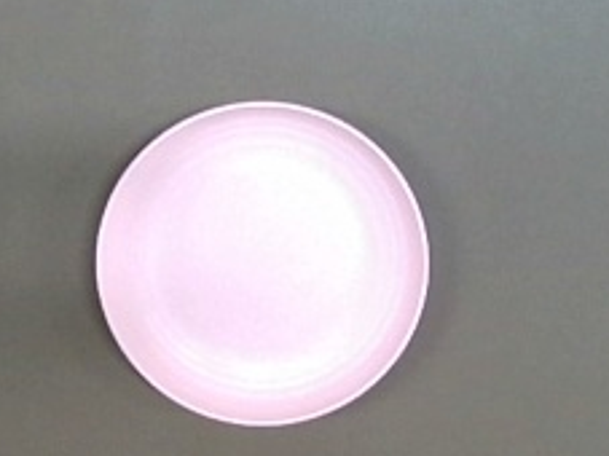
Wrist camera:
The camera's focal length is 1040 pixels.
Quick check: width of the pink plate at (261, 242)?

196 mm

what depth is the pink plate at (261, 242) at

That's 630 mm.

